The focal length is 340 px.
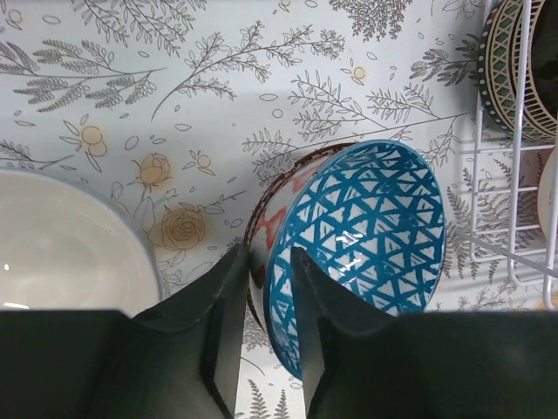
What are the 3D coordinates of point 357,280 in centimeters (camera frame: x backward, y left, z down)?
(-21.0, -5.3, 4.2)

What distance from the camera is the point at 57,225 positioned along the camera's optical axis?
7.66 inches

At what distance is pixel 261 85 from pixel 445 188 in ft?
0.510

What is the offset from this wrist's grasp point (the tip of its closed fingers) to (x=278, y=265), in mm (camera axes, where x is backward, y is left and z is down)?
(-30, -5, 10)

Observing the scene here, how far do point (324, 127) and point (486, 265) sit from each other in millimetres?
181

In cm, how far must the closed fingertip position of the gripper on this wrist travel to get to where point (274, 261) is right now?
1.9

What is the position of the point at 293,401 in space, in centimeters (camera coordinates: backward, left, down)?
(-25.4, -1.6, 14.1)

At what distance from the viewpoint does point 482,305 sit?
0.284 m

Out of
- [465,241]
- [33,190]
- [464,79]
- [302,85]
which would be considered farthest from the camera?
[465,241]

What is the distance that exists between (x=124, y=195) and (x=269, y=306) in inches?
4.67

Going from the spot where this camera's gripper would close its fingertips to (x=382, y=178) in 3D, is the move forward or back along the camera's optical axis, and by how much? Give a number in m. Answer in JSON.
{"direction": "forward", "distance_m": 0.036}

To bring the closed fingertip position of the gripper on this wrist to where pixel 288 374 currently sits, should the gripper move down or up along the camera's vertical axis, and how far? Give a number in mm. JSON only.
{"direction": "down", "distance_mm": 100}

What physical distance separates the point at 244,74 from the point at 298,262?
0.135 metres

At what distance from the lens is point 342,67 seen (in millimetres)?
221

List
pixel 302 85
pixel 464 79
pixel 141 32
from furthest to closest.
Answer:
pixel 464 79, pixel 302 85, pixel 141 32

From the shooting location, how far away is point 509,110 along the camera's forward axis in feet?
0.704

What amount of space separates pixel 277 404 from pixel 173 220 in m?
0.157

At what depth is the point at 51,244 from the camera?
196mm

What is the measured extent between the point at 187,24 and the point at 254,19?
0.128 ft

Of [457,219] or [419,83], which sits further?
[457,219]

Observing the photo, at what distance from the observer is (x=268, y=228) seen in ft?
0.448

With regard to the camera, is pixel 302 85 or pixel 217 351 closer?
pixel 217 351

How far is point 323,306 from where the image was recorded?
3.19 inches

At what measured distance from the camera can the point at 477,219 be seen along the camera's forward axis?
26.8 cm

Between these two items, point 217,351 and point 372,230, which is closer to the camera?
point 217,351

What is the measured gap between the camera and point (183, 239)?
21.4 cm

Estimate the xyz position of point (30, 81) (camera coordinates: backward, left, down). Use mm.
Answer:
(-180, 129, -70)
